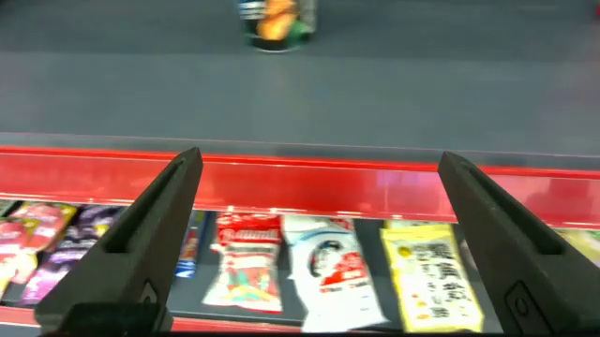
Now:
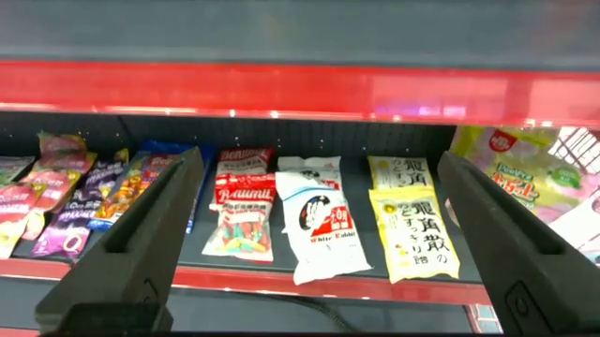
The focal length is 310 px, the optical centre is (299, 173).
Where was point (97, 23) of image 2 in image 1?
[87, 83]
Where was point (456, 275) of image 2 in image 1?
[479, 330]
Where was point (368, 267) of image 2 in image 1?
[384, 320]
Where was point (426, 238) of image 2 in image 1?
[445, 286]
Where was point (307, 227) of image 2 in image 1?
[317, 274]
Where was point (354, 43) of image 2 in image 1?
[385, 119]
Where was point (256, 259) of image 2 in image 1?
[262, 309]
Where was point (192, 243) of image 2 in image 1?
[193, 290]
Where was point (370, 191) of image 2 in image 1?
[383, 230]
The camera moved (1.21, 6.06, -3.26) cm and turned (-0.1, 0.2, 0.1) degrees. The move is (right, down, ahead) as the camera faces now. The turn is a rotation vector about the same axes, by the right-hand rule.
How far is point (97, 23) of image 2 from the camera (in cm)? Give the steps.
Match in image 1: (87, 83)
Lens distortion: small
Corrected for the turn = (87, 83) rotated by (0.1, -0.2, -0.1) degrees = (85, 83)
Parallax in y = 83 - 23 = 60 px
Pixels from centre = 83 - 173 = -90 px
Depth = (focal length * move down - pixels from centre * move ahead) / parallax = (310 * 6.06 - (-90) * (-3.26)) / 60 = (1878.6 - 293.4) / 60 = 1585.2 / 60 = 26.4 cm
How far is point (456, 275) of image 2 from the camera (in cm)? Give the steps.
Match in image 1: (479, 330)
Lens distortion: small
Corrected for the turn = (479, 330) rotated by (0.1, -0.2, -0.1) degrees = (478, 329)
Parallax in y = 329 - 275 = 54 px
Pixels from centre = 329 - 173 = 156 px
Depth = (focal length * move down - pixels from centre * move ahead) / parallax = (310 * 6.06 - 156 * (-3.26)) / 54 = (1878.6 - (-508.56)) / 54 = 2387.16 / 54 = 44.2 cm
